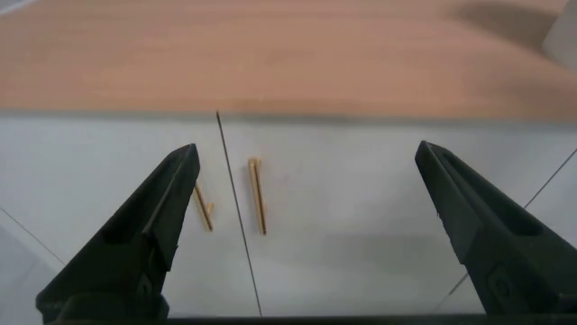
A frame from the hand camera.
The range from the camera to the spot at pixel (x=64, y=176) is 0.375 metres.
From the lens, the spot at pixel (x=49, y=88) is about 0.314 metres away.
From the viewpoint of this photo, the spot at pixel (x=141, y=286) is 0.073 metres away.
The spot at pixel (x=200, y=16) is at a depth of 0.486 metres.
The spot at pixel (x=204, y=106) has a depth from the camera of 0.284 metres.
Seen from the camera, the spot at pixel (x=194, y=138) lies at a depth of 0.317 metres.
